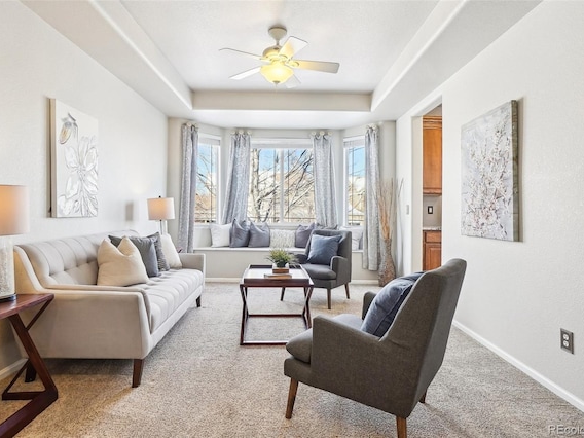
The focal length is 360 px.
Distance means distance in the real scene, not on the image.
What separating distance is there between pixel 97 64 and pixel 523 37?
3636mm

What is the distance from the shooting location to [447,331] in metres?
1.92

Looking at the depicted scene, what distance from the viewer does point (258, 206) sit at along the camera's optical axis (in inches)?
255

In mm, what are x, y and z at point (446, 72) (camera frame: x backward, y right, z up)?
(-3580, 1535, 1455)

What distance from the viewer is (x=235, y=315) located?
388 centimetres

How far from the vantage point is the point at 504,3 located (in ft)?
7.87

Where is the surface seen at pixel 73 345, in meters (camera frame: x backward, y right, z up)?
(-2.29, -1.41, -0.82)

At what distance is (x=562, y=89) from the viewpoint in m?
2.22

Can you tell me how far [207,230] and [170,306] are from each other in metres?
3.36

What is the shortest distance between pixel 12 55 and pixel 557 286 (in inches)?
153

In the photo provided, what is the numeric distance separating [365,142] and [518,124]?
324cm

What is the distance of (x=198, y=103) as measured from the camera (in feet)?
16.5

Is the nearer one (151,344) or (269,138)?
(151,344)

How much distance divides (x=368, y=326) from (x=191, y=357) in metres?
1.57

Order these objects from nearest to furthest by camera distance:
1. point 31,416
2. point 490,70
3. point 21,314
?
point 31,416, point 21,314, point 490,70

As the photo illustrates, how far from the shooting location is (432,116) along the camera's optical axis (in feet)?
17.1

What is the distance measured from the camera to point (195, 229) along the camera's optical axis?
19.8ft

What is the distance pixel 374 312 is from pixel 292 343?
48 cm

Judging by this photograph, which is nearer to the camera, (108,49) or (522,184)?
(522,184)

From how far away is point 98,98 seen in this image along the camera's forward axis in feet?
11.4

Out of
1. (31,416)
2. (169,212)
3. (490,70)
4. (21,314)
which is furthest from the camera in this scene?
(169,212)

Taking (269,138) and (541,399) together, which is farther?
(269,138)

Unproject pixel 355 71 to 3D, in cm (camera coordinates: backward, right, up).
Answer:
(-429, 75, 176)
